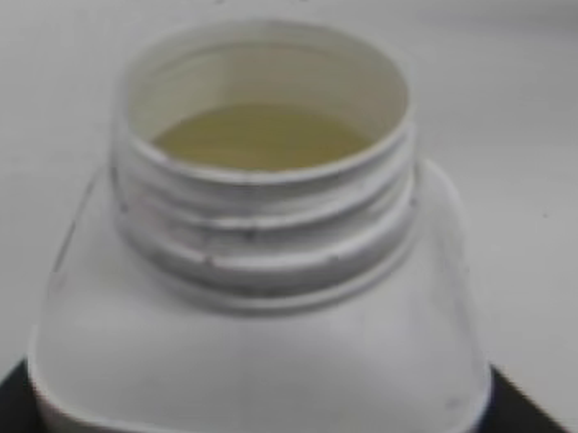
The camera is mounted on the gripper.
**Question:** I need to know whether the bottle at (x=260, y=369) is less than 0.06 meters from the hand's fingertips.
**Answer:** Yep

